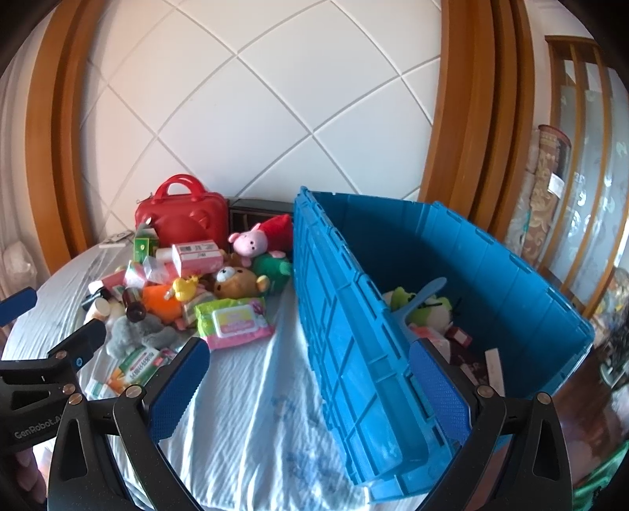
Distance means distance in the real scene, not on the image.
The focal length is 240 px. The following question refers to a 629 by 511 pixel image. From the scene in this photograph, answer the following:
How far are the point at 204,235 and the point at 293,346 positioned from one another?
0.410 metres

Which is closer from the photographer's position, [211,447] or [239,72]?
[211,447]

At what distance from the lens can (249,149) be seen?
74.2 cm

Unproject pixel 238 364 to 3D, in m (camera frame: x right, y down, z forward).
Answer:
(-0.146, 0.201, 0.441)

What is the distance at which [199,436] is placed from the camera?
29.3 cm

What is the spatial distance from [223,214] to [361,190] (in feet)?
1.617

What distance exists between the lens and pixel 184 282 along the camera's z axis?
19.37 inches

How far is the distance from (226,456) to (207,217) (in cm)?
59.7

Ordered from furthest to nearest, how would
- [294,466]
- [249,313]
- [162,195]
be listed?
[162,195], [249,313], [294,466]

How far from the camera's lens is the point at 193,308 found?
48.4 cm

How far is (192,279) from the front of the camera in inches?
20.54

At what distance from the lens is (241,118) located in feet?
2.200

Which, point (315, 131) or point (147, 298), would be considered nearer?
point (147, 298)

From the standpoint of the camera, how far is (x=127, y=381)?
0.324 meters

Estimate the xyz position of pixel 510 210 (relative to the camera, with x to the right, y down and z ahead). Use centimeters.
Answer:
(77.1, -21.0, 68.6)

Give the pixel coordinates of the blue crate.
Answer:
[491,275]

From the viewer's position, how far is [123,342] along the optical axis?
381 mm

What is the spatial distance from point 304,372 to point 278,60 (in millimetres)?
918
